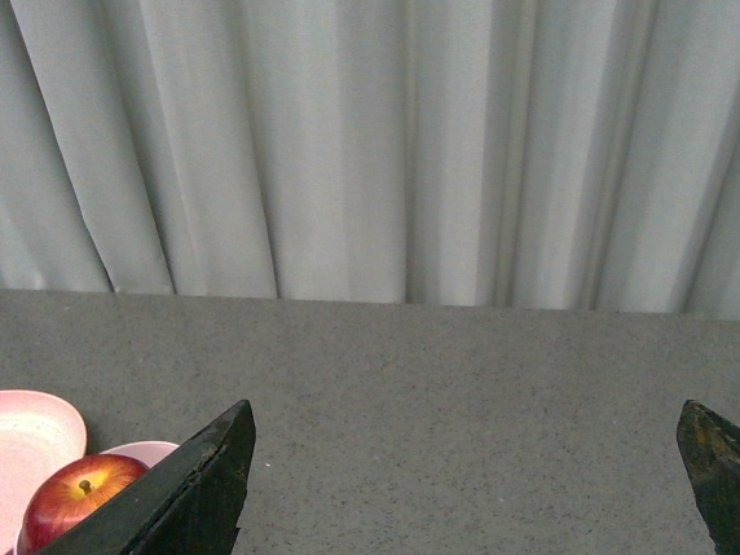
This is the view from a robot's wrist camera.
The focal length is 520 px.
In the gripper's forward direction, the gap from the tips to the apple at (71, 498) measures 13.4 cm.
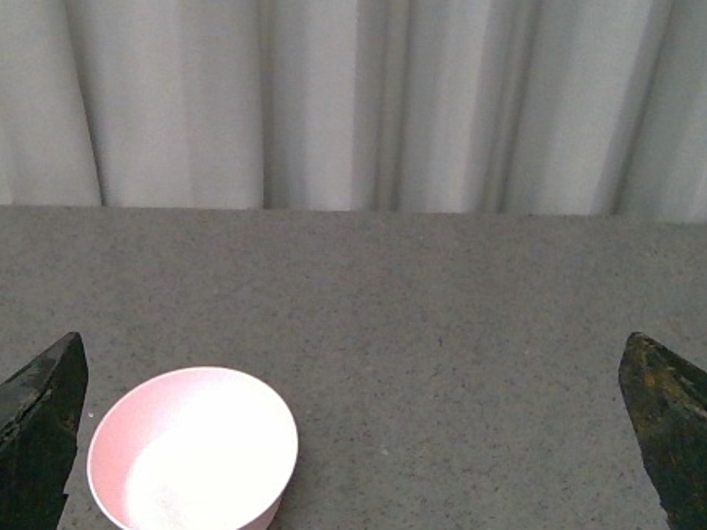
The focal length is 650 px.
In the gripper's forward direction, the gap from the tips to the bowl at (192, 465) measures 20.4 cm.
